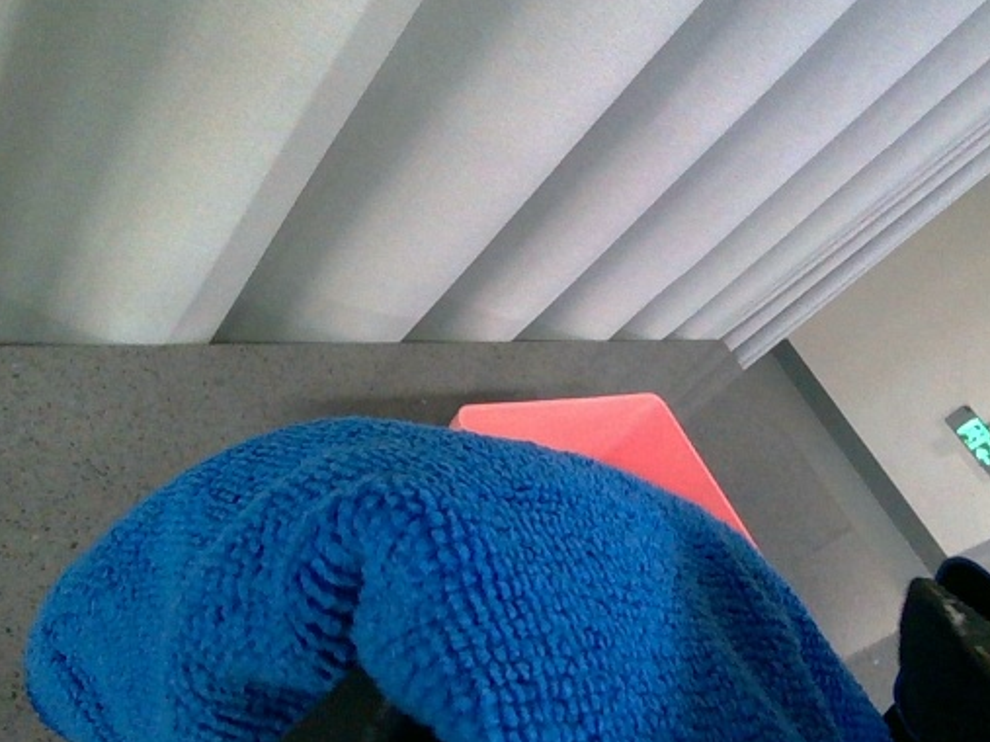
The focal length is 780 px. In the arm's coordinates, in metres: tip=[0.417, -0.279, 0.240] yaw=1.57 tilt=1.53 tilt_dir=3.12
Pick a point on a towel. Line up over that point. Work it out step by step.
Towel: pixel (649, 717)
Going straight down, the gripper lands at: (675, 608)
Offset right in the picture ≈ -0.007 m
Offset up in the picture ≈ -0.022 m
Picture right, in the arm's axes = (cos(yaw), sin(yaw)) = (cos(1.57), sin(1.57)) = (0.001, 1.000)
Picture up, in the arm's axes = (-sin(yaw), cos(yaw)) = (-1.000, 0.001)
Move = offset right * picture right + offset up * picture up = -0.007 * (0.001, 1.000) + (-0.022) * (-1.000, 0.001) = (0.022, -0.007) m
New position = tip + move = (0.417, -0.279) + (0.022, -0.007) = (0.439, -0.286) m
Distance to move = sqrt(0.022^2 + (-0.007)^2) = 0.023 m
Lined up before moving (within 0.02 m)? 0.023 >= 0.02, so no
